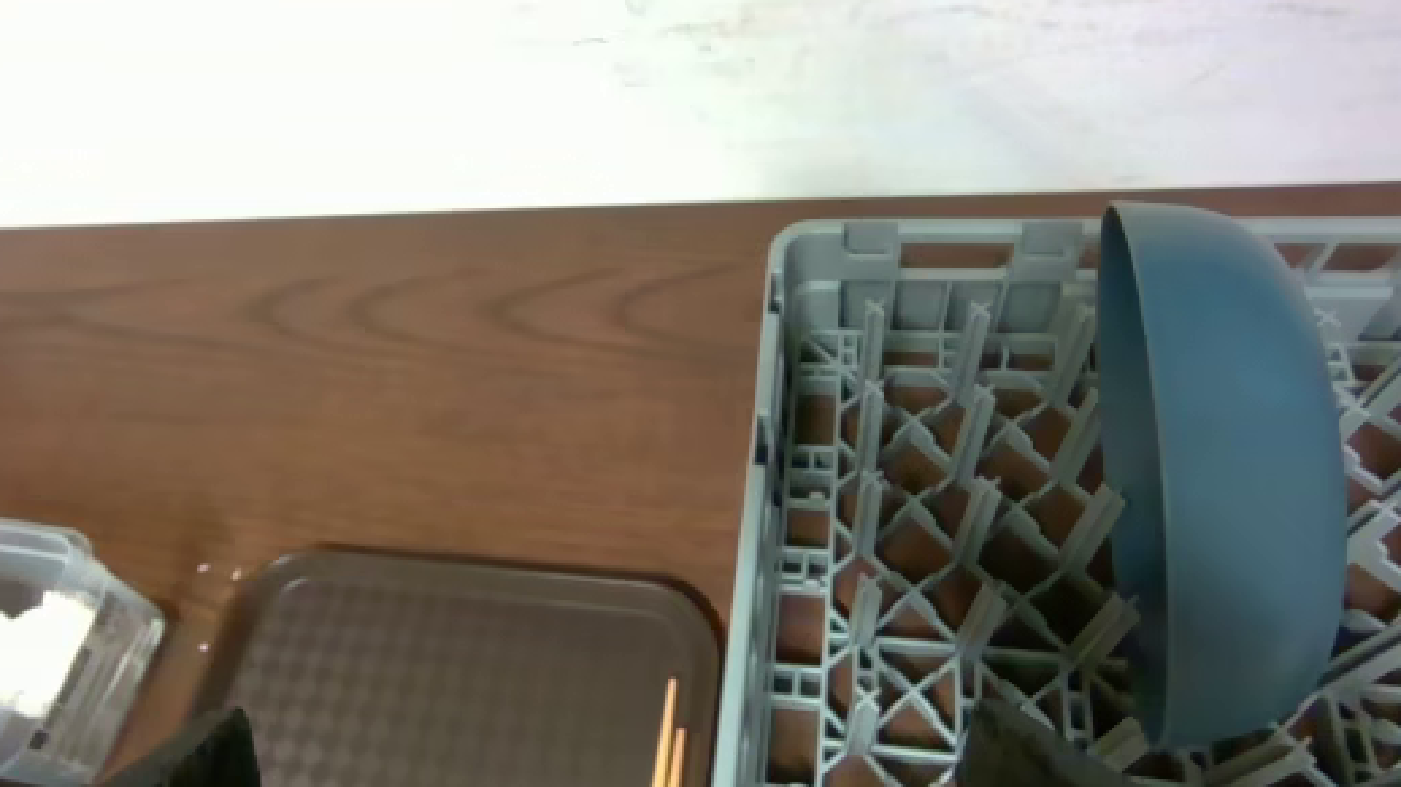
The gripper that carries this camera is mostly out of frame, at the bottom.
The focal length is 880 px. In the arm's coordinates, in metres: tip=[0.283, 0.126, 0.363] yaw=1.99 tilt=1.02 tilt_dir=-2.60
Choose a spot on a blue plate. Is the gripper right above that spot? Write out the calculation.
Blue plate: pixel (1215, 393)
Where the gripper would land: below the image
Gap right in the image ≈ 0.143 m
Gap up in the image ≈ 0.125 m
Image right, in the arm's axes = (cos(yaw), sin(yaw)) = (cos(1.99), sin(1.99)) = (-0.407, 0.913)
Image up, in the arm's axes = (-sin(yaw), cos(yaw)) = (-0.913, -0.407)
Move = gap right × image right + gap up × image up = 0.143 × (-0.407, 0.913) + 0.125 × (-0.913, -0.407) = (-0.172, 0.080) m
Goal = tip + move = (0.283, 0.126) + (-0.172, 0.080) = (0.111, 0.206) m
Distance to move = √((-0.172)² + 0.080²) = 0.190 m
Lined up (within 0.02 m)? 0.190 ≥ 0.02, so no
